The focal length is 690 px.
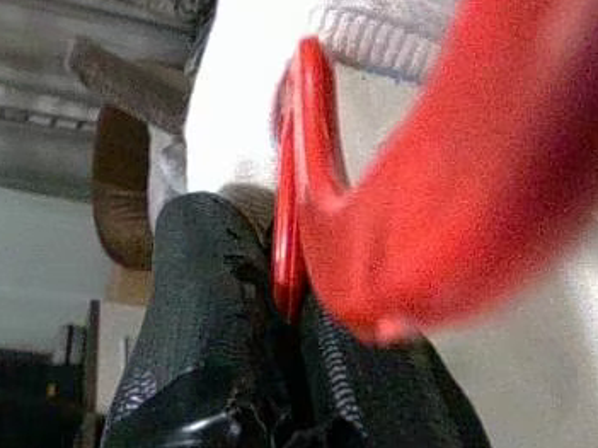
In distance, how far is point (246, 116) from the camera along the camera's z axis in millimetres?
99

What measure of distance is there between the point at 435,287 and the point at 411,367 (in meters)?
0.01

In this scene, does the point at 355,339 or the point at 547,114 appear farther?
the point at 355,339

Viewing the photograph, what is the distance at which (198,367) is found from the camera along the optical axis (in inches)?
2.49

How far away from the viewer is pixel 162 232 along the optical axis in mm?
87

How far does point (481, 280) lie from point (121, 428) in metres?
0.04

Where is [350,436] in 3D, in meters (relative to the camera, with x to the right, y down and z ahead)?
(0.004, 0.019, 0.066)

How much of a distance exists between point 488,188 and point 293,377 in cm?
2.6

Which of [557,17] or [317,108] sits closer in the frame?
[557,17]

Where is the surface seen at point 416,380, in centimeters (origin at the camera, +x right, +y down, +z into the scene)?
(1.1, 1.5, 7.0)

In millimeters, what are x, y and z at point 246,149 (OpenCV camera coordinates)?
(-8, -11, 98)

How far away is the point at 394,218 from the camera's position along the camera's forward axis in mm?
69

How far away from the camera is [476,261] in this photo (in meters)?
0.06

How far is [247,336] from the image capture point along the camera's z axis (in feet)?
0.22

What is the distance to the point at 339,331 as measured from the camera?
7.0cm

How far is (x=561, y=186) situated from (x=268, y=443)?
3.3cm

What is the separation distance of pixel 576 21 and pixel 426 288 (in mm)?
28

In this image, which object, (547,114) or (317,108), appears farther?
(317,108)

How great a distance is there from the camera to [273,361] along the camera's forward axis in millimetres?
67

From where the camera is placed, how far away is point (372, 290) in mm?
69
